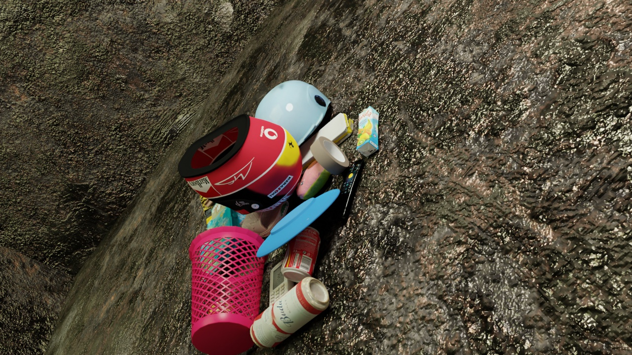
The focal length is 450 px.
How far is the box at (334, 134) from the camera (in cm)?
116.6
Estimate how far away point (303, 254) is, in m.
0.897
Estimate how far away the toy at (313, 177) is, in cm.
107.7
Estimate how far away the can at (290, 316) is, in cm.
84.8
